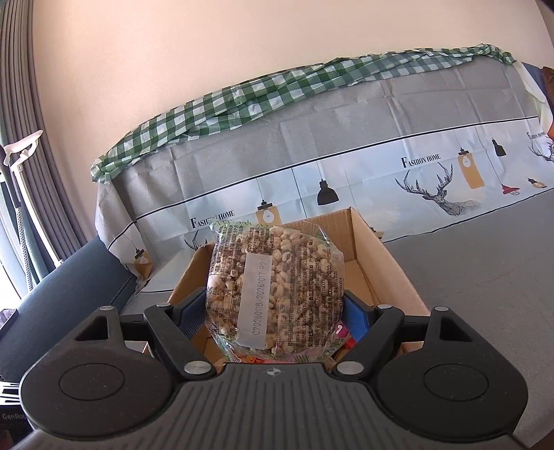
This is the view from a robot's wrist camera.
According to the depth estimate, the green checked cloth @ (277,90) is 0.64 m from the camera.
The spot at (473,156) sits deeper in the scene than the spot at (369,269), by 0.21 m.
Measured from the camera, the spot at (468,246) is 0.40 m away.
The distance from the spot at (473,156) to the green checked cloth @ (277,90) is 0.61 m.
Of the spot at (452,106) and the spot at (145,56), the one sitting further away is the spot at (145,56).
